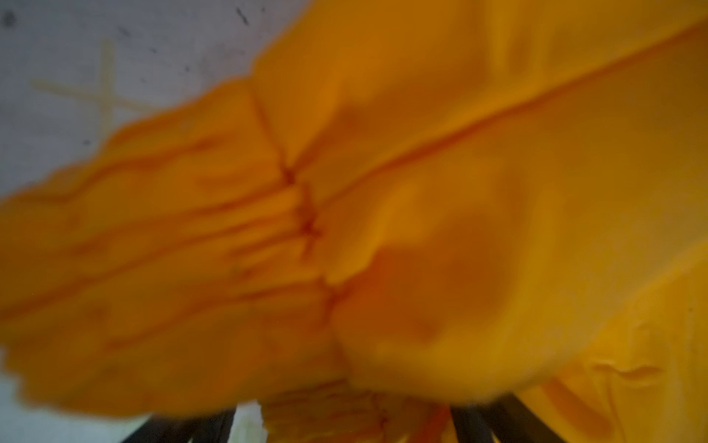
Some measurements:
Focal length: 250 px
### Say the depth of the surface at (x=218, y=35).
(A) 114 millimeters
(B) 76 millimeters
B

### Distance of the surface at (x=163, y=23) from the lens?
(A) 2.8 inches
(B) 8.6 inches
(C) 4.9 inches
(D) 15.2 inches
A

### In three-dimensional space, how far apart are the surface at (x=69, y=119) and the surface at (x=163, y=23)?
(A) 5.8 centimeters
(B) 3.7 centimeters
B

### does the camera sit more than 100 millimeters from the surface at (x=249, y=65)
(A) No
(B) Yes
A

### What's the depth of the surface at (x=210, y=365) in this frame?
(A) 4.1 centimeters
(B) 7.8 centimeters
B

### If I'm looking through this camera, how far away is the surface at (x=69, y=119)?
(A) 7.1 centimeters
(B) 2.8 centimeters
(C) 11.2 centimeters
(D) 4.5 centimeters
A

